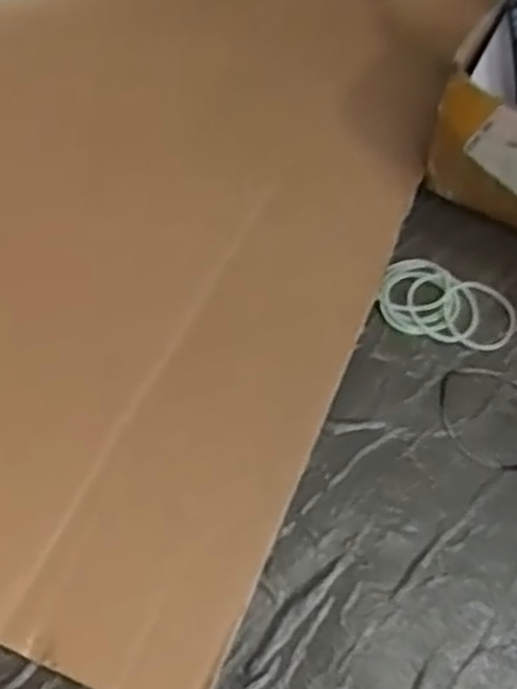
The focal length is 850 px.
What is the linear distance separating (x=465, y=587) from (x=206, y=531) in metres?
0.121

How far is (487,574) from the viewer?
0.400 m

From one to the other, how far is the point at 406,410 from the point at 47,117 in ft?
1.107

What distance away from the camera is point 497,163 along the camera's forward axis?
1.554ft

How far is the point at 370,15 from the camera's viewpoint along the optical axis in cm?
58.8

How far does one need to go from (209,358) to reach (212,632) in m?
0.139

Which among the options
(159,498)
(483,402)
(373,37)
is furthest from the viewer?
(373,37)

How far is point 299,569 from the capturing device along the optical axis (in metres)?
0.399

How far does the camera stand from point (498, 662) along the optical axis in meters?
0.378

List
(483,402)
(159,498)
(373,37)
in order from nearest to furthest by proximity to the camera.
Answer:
1. (159,498)
2. (483,402)
3. (373,37)

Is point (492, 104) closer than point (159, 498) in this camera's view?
No

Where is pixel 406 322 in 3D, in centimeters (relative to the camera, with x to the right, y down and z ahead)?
(8.1, -1.2, 47.6)

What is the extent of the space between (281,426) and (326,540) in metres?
0.060

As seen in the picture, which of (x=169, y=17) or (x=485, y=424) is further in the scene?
(x=169, y=17)

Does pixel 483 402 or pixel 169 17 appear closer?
pixel 483 402

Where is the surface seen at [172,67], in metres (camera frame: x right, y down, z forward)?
(-0.063, -0.201, 0.611)

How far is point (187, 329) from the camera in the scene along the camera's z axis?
458mm

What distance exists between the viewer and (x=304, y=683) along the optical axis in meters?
0.371

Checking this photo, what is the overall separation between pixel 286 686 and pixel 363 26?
0.422 meters

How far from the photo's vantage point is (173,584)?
38.9 centimetres

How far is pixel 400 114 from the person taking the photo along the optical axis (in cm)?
54.3

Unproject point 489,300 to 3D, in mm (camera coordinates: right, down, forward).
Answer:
(129, -25, 486)

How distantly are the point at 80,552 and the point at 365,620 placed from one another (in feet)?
0.439
